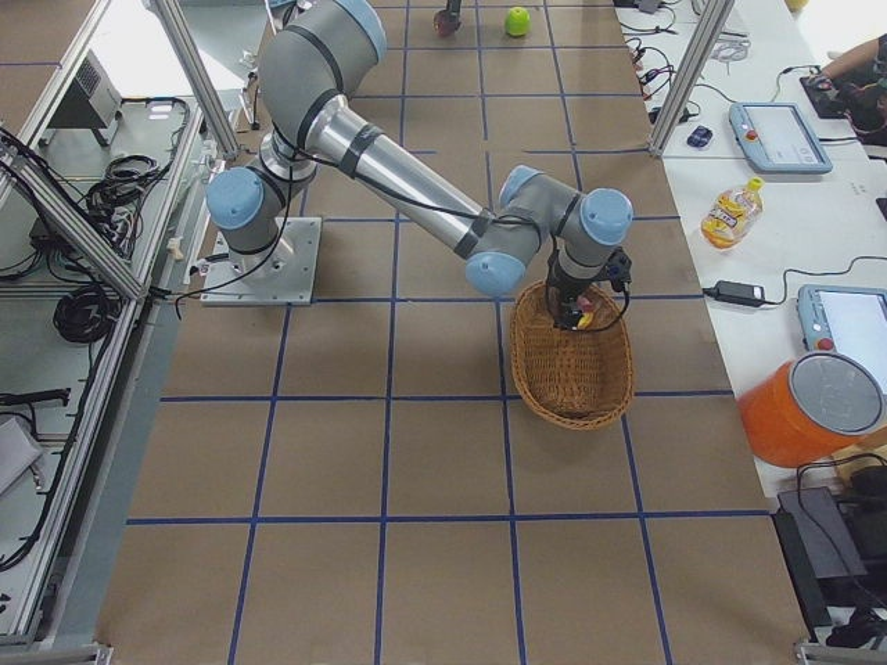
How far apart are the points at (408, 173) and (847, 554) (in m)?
0.98
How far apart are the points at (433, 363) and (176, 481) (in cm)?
54.8
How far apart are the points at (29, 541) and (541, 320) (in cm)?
164.3
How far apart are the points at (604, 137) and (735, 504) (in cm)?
99.5
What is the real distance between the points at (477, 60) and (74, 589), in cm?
210.5
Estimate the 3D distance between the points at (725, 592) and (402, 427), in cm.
63.8
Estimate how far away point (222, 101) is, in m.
1.31
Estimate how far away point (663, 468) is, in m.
0.98
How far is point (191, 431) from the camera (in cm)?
102.6
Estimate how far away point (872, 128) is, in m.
1.70
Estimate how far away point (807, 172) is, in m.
1.46
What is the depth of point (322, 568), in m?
0.91
